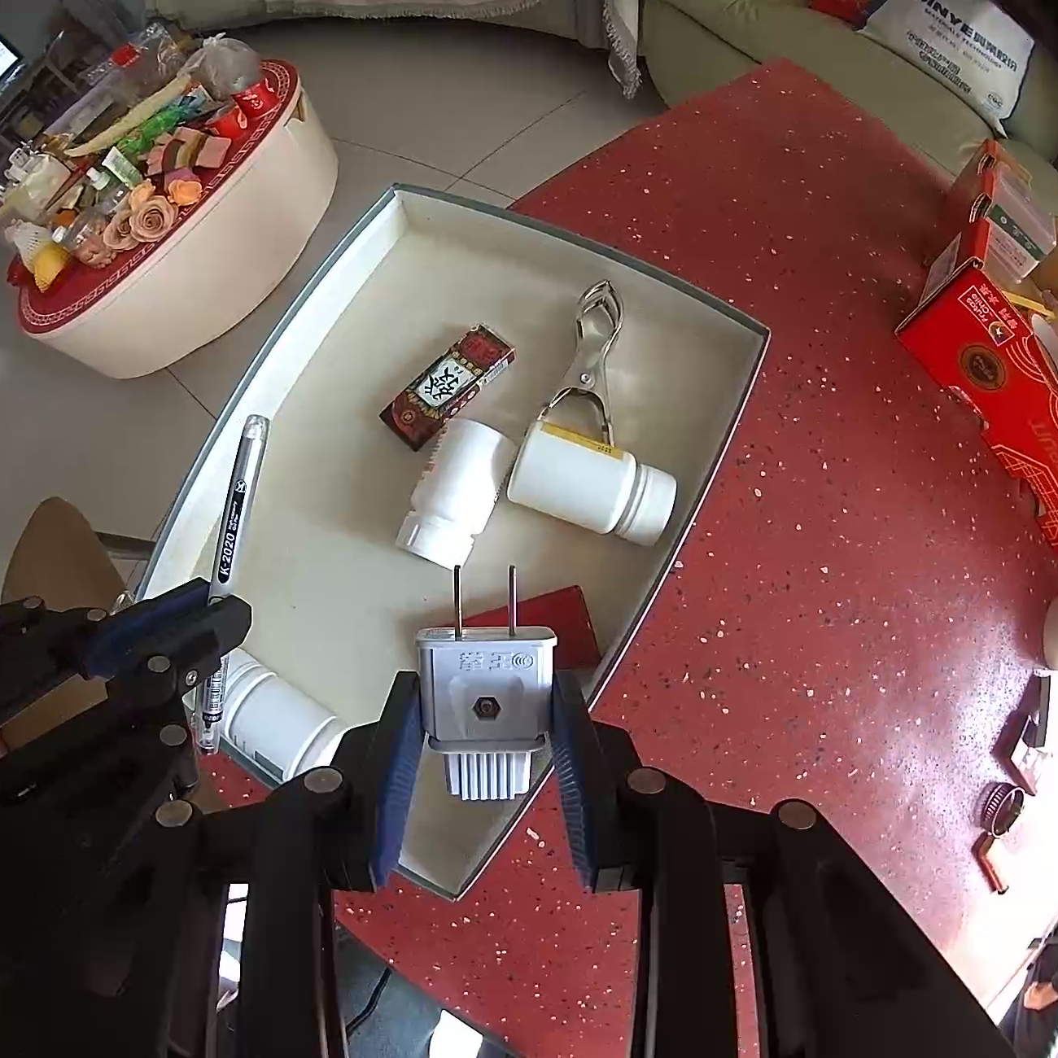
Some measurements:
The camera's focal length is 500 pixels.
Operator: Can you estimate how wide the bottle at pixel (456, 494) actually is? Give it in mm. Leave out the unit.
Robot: 31
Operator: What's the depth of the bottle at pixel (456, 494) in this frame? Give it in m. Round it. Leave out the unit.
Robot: 0.19
